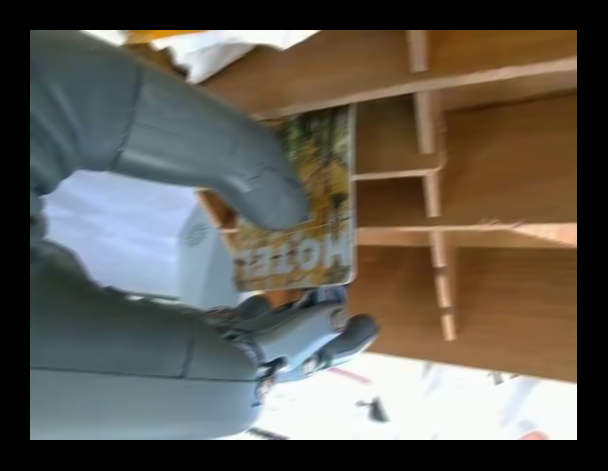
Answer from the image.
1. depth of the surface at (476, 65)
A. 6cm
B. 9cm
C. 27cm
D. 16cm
B
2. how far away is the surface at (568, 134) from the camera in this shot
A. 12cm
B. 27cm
A
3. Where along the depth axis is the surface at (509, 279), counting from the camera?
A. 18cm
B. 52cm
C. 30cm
A
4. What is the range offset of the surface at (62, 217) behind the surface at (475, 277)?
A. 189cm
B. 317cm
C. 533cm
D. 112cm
B
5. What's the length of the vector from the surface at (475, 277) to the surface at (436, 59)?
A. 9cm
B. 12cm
B
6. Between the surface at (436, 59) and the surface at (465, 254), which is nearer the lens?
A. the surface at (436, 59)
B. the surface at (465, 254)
A
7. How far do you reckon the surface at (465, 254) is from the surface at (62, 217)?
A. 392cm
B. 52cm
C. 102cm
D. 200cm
A
